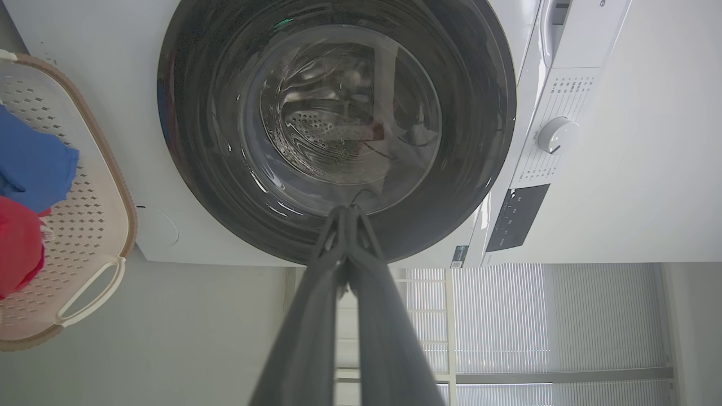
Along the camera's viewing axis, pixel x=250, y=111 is 0.432 m out.
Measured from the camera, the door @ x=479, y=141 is 0.389 m away.
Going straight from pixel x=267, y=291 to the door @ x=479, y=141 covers 1.298 m.
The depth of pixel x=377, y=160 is 0.482 m.
